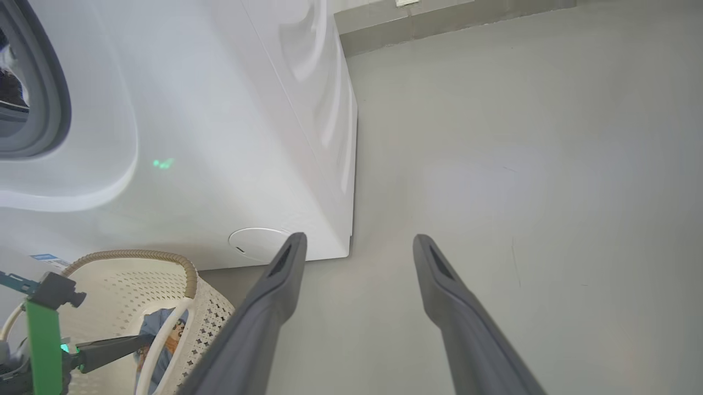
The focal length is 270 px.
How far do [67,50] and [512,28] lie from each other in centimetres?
88.6

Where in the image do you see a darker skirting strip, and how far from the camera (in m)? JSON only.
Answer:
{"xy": [440, 24], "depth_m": 0.753}

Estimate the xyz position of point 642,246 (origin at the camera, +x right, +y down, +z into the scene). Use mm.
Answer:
(346, 58, 306)

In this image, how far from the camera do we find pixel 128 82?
0.19 metres

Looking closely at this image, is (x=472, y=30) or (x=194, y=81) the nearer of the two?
(x=194, y=81)

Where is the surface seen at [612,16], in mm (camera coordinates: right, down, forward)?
(638, -441, 617)

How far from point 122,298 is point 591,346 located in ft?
2.09

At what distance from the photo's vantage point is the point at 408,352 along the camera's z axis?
311mm

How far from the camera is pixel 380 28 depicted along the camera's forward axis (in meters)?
0.77

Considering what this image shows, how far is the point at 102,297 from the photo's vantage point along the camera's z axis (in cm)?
40.9

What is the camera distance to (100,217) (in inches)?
12.97

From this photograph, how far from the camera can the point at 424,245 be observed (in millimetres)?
100

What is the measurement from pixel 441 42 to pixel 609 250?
0.67m

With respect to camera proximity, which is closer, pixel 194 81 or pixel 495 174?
pixel 194 81

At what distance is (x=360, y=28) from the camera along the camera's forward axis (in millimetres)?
778

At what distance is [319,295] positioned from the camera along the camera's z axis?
0.39 m

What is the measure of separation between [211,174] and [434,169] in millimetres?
351

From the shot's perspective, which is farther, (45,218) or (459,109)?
(459,109)
